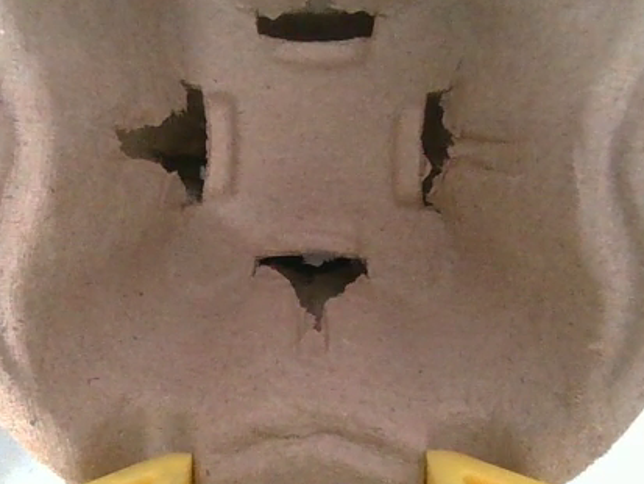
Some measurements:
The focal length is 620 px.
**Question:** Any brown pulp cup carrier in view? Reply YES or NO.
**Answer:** YES

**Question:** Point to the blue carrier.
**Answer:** I can't tell, because I don't see any blue carrier.

